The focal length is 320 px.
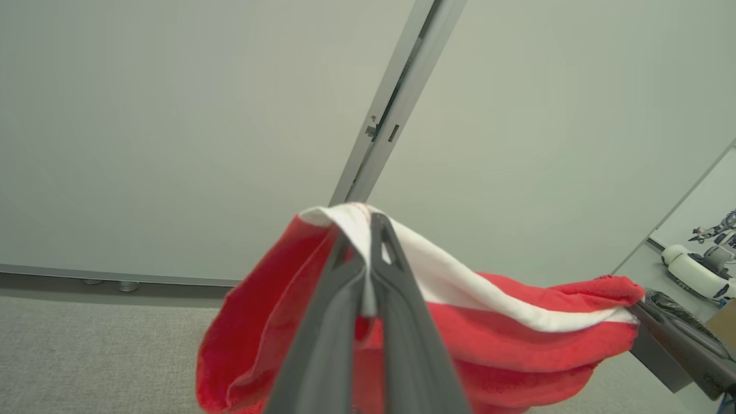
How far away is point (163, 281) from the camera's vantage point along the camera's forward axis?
621mm

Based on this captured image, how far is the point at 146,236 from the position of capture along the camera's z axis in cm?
55.8

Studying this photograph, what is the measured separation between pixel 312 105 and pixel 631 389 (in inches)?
24.93

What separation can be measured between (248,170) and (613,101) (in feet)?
2.641

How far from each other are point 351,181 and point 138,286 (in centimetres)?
47.8

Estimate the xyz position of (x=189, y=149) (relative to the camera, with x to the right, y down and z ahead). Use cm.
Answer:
(-28.8, -9.3, 50.1)

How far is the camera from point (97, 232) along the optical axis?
52.5cm

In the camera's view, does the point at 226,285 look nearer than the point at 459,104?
No

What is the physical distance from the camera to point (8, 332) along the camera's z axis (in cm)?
19.4

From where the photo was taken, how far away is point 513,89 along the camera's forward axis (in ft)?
2.075

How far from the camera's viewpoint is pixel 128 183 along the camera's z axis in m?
0.497

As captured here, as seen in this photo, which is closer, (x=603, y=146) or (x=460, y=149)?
(x=460, y=149)

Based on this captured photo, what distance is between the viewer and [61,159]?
44.5cm

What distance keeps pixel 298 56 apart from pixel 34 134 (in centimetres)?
39.5

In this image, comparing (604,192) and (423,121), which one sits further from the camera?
(604,192)

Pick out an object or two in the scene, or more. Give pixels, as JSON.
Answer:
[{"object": "garment", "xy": [514, 335]}]

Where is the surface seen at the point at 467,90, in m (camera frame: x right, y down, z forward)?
(0.189, -0.222, 0.605)

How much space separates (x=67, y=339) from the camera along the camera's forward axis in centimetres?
20.8
